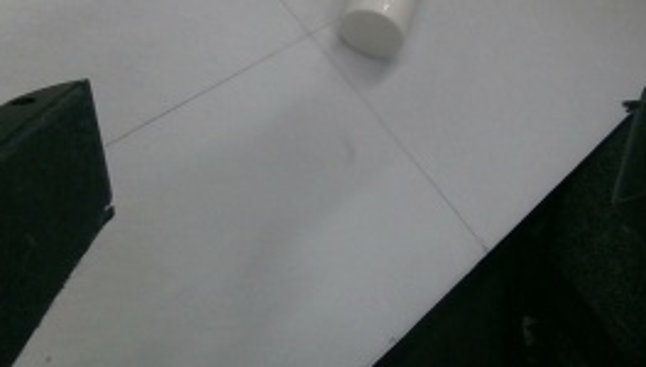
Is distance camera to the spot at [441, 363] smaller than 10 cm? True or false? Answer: false
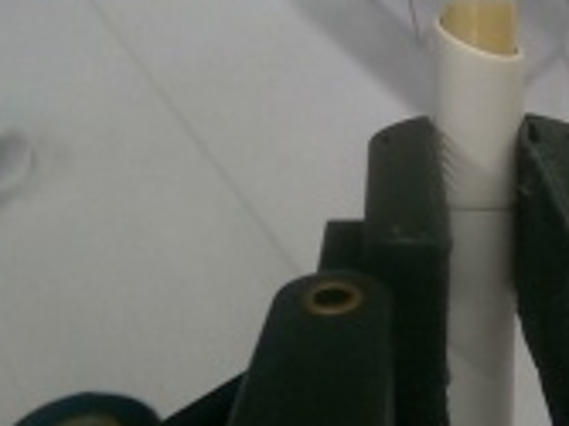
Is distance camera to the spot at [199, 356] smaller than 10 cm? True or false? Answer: false
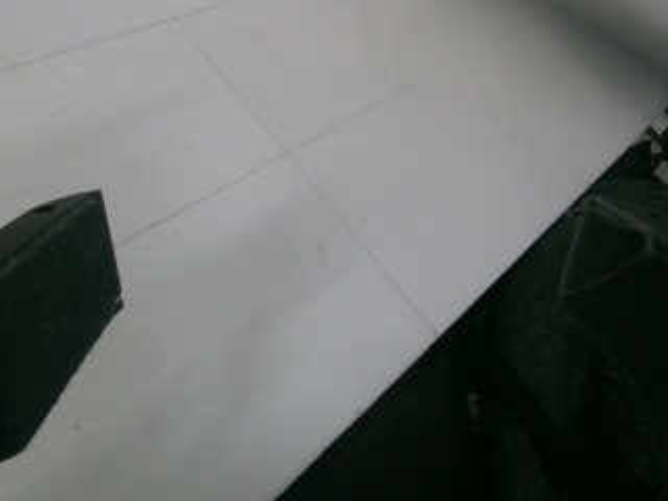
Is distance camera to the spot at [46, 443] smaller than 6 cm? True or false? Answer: false
